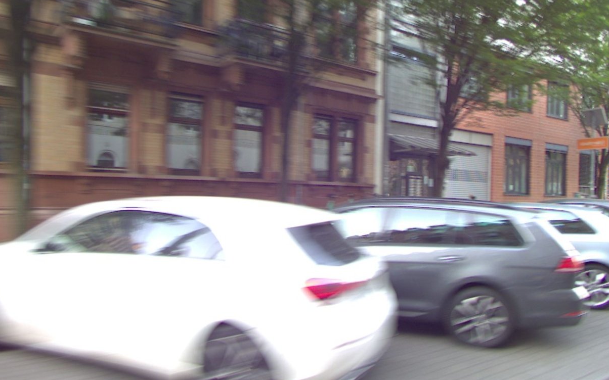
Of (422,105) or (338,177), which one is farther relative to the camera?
(422,105)

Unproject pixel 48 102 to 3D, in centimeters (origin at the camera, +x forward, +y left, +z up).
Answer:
(1081, 564, 186)

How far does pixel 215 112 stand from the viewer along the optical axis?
44.1 ft

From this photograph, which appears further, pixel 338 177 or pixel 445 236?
pixel 338 177

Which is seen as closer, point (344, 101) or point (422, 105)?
point (344, 101)

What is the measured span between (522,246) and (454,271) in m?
0.71

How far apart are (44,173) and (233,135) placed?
7011mm

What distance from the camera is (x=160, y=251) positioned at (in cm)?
369

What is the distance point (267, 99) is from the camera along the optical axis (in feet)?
47.8

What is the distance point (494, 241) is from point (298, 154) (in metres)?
10.3

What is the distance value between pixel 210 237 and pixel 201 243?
180 millimetres

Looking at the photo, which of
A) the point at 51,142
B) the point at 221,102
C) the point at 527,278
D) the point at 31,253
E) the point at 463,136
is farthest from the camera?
the point at 463,136

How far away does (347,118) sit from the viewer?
1696cm

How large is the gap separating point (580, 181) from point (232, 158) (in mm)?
20963

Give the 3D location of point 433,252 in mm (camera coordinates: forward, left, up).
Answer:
(5304, -1343, -626)

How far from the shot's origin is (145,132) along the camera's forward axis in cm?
1221

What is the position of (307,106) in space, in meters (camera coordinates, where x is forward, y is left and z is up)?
(15.58, -0.07, 2.47)

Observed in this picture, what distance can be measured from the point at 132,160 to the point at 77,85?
206 centimetres

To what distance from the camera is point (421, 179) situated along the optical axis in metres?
19.3

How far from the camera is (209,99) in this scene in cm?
1336

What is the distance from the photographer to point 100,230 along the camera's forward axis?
155 inches

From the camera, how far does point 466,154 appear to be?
21.1 metres

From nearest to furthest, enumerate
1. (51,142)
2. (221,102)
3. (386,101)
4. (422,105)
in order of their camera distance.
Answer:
(51,142) < (221,102) < (386,101) < (422,105)
